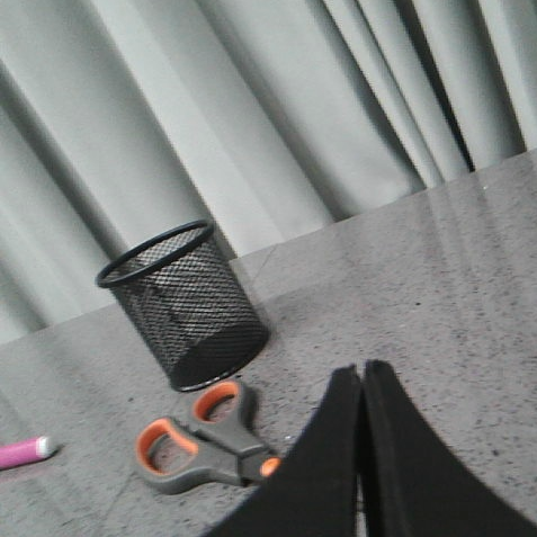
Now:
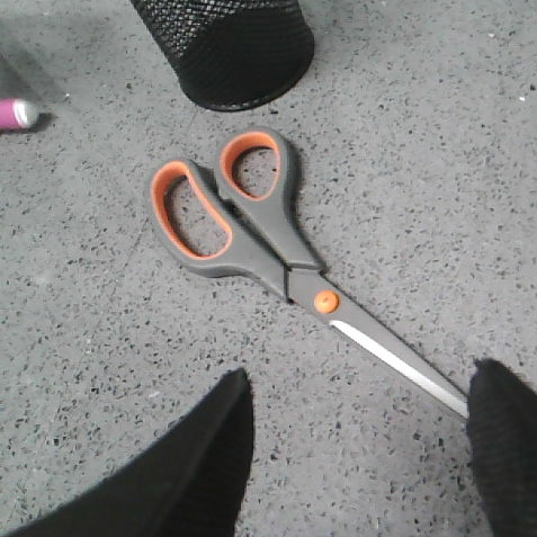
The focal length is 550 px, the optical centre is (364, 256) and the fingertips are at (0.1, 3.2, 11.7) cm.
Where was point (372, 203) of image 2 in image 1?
[310, 401]
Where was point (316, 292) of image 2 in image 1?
[262, 462]
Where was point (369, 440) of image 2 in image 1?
out of view
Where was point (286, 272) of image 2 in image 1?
[238, 460]
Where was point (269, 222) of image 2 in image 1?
[226, 431]
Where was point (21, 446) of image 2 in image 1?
out of view
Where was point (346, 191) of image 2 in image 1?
[291, 401]
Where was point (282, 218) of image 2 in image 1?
[237, 426]
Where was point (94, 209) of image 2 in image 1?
[89, 483]
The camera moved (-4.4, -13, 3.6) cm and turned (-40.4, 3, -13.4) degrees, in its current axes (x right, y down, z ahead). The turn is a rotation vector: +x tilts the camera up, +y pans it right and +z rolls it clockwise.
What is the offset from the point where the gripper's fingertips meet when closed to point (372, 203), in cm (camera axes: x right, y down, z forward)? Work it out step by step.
In image 1: (310, 401)
Lens distortion: small
With the camera's turn undone = (310, 401) rotated by (40.4, -3, 13.4) degrees = (289, -28)
Shift in y = -28 - 203 = -231 px
Pixels from centre = -28 - 256 = -284 px
Depth = (focal length * move down - pixels from centre * move ahead) / shift = (550 * (-13) - (-284) * 3.6) / (-231) = (-7150 - (-1022.4)) / (-231) = -6127.6 / (-231) = 26.5 cm
Right of the camera = (x - centre x) * depth / focal length = (372 - 364) * 26.5 / 550 = 0.4 cm
Down from the camera = (y - centre y) * depth / focal length = (203 - 256) * 26.5 / 550 = -2.6 cm
From the fingertips = (right, down, depth) - fingertips = (0.4, -2.6, 26.5) - (0.1, 3.2, 11.7) = (0.3, -5.8, 14.8) cm
Would closing now pinch that exact spot? no
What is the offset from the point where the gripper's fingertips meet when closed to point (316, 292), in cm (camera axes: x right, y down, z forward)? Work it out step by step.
In image 1: (262, 462)
Lens distortion: small
With the camera's turn undone = (262, 462) rotated by (40.4, -3, 13.4) degrees = (231, 26)
Shift in y = 26 - 292 = -266 px
Pixels from centre = 26 - 256 = -230 px
Depth = (focal length * move down - pixels from centre * move ahead) / shift = (550 * (-13) - (-230) * 3.6) / (-266) = (-7150 - (-828)) / (-266) = -6322 / (-266) = 23.8 cm
Right of the camera = (x - centre x) * depth / focal length = (316 - 364) * 23.8 / 550 = -2.1 cm
Down from the camera = (y - centre y) * depth / focal length = (292 - 256) * 23.8 / 550 = 1.6 cm
From the fingertips = (right, down, depth) - fingertips = (-2.1, 1.6, 23.8) - (0.1, 3.2, 11.7) = (-2.2, -1.6, 12.1) cm
Would closing now pinch that exact spot? no
